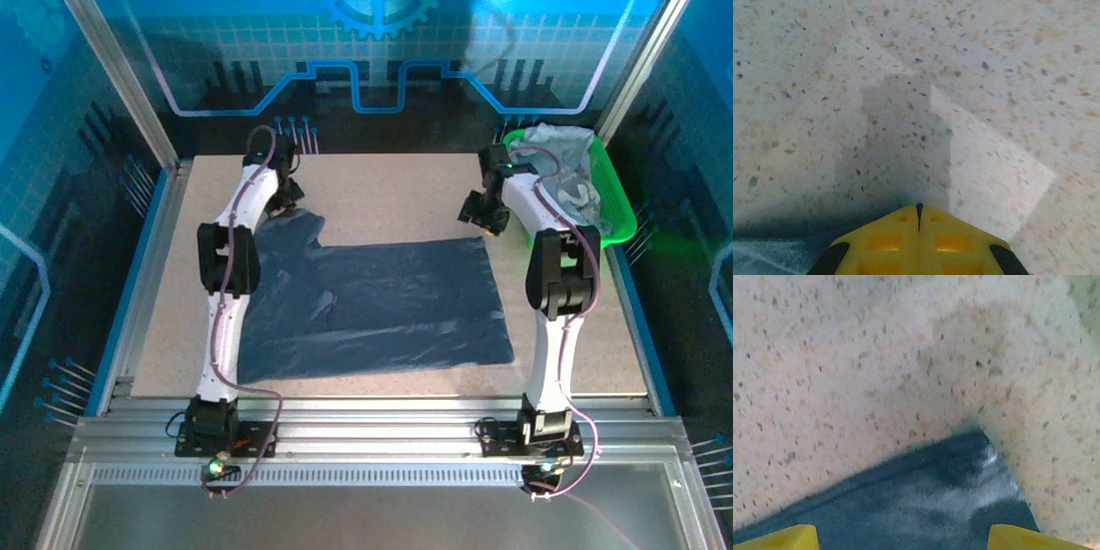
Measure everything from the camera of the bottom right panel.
> Along the tool's pointing axis, how far past the tip is the shirt at x=922, y=494?
approx. 5.2 cm
> How far left or right of the fingertips is the shirt at x=922, y=494?
right: 1.0 cm
